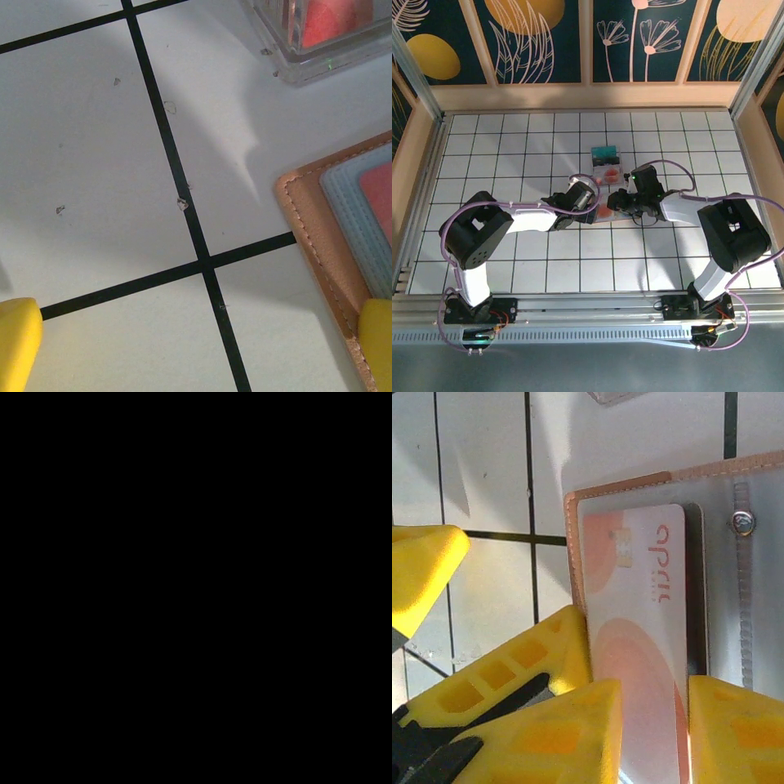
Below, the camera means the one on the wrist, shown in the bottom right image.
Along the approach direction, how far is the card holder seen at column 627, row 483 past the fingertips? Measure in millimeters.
about 61 mm
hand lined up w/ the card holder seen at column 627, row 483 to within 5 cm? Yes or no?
yes
